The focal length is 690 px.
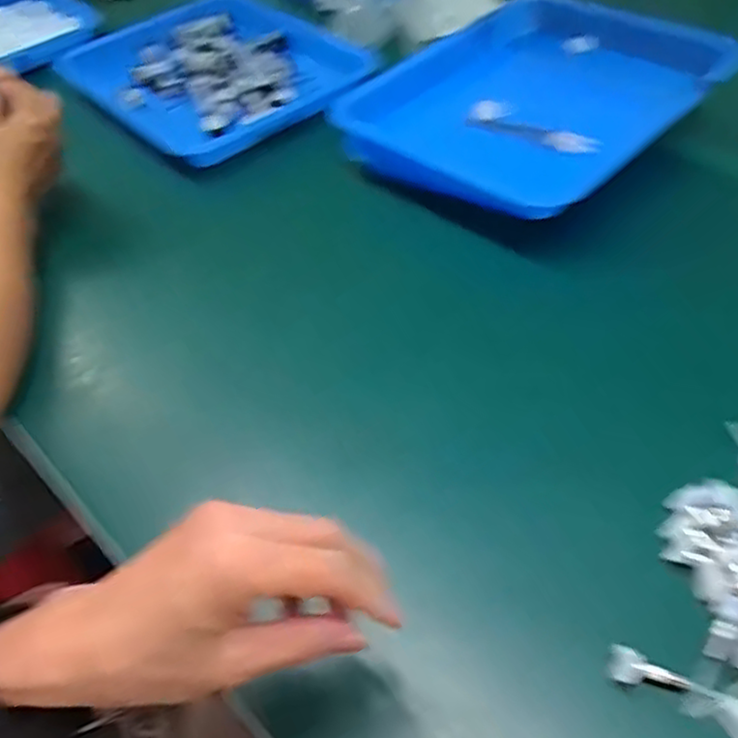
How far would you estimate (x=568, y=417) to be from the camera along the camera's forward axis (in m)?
0.686

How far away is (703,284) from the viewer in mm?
659

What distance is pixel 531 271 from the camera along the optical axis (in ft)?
2.118

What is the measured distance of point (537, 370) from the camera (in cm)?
67.3

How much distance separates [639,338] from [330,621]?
0.497 metres

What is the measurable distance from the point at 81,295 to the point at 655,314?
0.528 m

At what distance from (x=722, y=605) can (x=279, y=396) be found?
14.51 inches

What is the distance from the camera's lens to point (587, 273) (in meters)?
0.657

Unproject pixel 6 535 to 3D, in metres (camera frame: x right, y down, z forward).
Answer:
(-0.346, 0.159, 0.659)

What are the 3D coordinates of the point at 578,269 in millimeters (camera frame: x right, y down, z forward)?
(200, -95, 654)

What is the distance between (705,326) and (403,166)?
1.093 ft

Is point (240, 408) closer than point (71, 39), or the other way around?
point (240, 408)

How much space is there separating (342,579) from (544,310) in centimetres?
44.1

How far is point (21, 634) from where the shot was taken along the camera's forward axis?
28.3 centimetres

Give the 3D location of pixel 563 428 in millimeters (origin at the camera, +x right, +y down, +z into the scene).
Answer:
(195, 60, 686)

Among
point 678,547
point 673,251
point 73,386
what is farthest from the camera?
point 673,251

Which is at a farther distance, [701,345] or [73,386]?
[701,345]

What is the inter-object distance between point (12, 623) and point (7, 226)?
1.297ft

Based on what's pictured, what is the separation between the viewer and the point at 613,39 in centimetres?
72.9

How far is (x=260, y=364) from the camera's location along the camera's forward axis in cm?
59.6

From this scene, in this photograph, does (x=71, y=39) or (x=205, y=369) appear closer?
(x=205, y=369)

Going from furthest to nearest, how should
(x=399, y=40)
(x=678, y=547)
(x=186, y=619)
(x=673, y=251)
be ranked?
(x=399, y=40)
(x=673, y=251)
(x=678, y=547)
(x=186, y=619)

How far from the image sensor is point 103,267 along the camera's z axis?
609 millimetres
